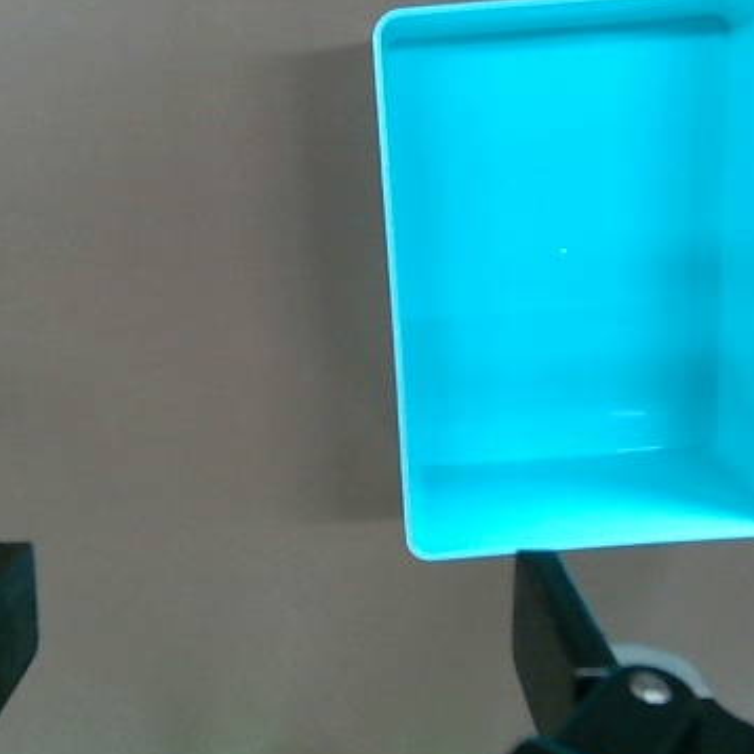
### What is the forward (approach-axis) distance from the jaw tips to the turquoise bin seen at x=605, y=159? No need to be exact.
The turquoise bin seen at x=605, y=159: 15 inches.

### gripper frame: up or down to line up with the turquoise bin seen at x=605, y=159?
Move up.

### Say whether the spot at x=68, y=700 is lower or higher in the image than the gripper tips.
In the image, the spot at x=68, y=700 appears lower than the gripper tips.

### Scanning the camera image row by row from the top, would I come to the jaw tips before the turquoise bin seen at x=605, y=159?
No.

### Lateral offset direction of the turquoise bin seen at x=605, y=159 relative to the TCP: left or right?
Should be right.

